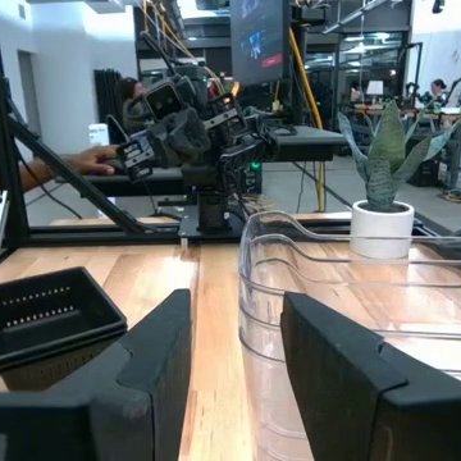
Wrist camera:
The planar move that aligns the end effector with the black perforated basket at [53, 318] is 17.7 centimeters left and 19.5 centimeters down.
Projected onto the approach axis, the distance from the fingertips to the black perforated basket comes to 30.0 centimeters.
